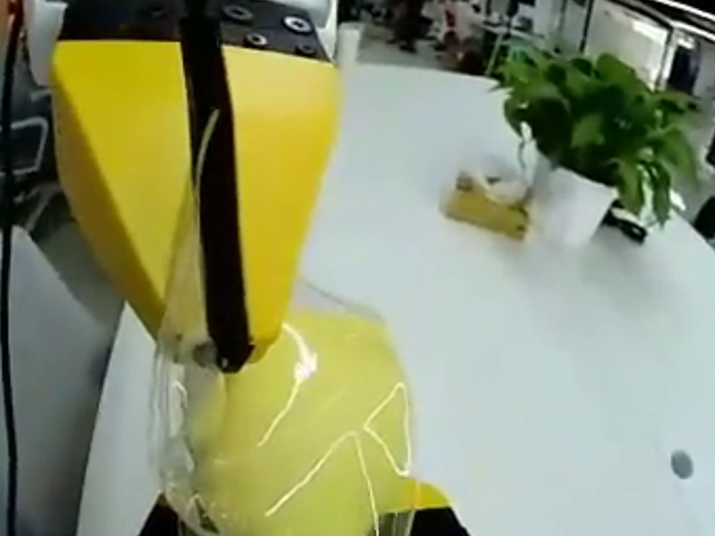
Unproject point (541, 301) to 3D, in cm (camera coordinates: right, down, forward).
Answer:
(25.1, 4.5, 56.8)

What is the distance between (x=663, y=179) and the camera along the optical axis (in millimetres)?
579

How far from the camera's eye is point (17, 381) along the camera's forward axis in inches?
11.10

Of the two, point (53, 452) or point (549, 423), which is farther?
point (549, 423)

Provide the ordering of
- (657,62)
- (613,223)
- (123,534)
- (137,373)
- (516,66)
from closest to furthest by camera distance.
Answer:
(123,534), (137,373), (516,66), (613,223), (657,62)

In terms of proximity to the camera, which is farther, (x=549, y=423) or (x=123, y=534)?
(x=549, y=423)

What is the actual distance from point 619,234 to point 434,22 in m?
5.391

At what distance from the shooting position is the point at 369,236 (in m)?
0.633

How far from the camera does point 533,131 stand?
0.671m

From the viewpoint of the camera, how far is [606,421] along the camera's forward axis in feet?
1.365

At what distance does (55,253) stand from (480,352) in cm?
195.7

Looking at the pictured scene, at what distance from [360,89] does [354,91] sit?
36 millimetres

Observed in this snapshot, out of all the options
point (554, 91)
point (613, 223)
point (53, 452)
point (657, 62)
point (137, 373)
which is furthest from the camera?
point (657, 62)

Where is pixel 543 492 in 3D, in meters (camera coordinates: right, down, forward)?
(0.176, 0.203, 0.345)

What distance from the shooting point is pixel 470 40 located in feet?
16.519

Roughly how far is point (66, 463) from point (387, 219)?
1.774 feet

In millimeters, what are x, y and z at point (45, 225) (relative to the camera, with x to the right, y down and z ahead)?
(-1562, -219, 1832)

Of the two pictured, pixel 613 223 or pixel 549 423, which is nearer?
pixel 549 423

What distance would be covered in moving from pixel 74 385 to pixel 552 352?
520 millimetres

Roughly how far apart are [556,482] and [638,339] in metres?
0.292

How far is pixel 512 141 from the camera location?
109.8 cm

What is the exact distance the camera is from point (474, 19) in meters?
4.999

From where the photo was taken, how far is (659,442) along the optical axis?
39.5cm
